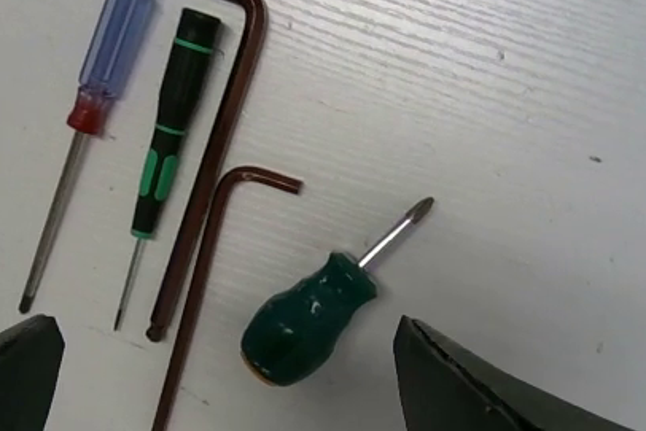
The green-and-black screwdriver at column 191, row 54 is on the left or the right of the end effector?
left
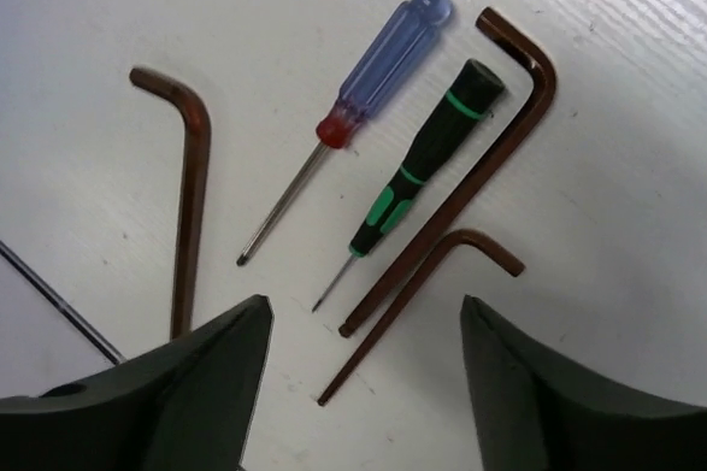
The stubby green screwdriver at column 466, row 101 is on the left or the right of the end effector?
right
